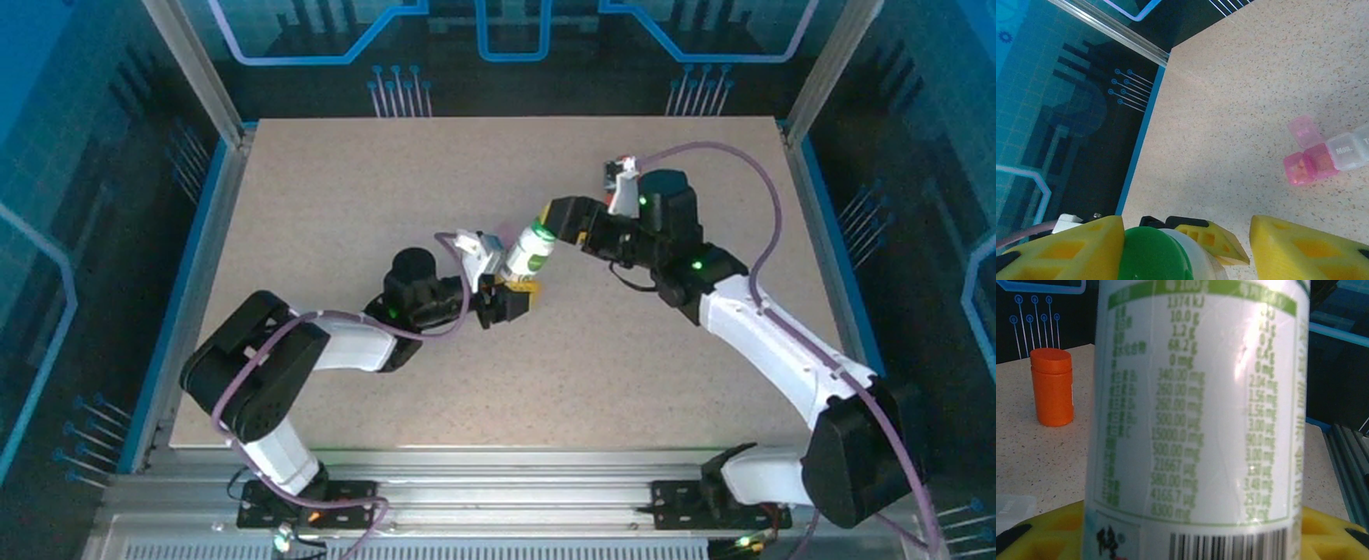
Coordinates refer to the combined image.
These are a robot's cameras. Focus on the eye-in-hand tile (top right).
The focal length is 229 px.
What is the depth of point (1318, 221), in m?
0.273
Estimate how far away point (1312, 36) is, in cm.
36.0
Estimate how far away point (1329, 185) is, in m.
0.276
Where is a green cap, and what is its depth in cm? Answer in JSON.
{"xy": [1150, 256], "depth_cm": 8.5}
